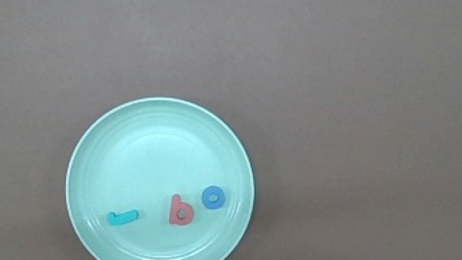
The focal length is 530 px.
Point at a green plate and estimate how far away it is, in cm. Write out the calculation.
Pixel: (158, 182)
Edges: (66, 190), (253, 190)
Size in the image = 253 - 66 = 187 px
Physical size ≈ 20.0 cm
Depth = focal length * physical size / size in the image = 530 * 20.0 / 187 = 56.7 cm
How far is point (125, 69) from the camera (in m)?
0.572
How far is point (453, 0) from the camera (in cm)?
56.9
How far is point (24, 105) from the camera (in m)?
0.574
